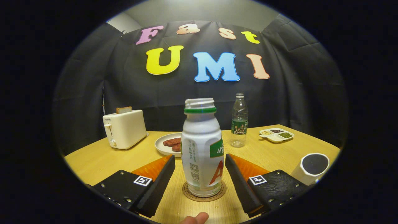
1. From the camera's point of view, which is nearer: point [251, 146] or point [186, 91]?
point [251, 146]
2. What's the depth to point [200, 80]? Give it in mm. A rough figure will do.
694 mm
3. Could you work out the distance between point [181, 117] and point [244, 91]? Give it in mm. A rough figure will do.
518 mm
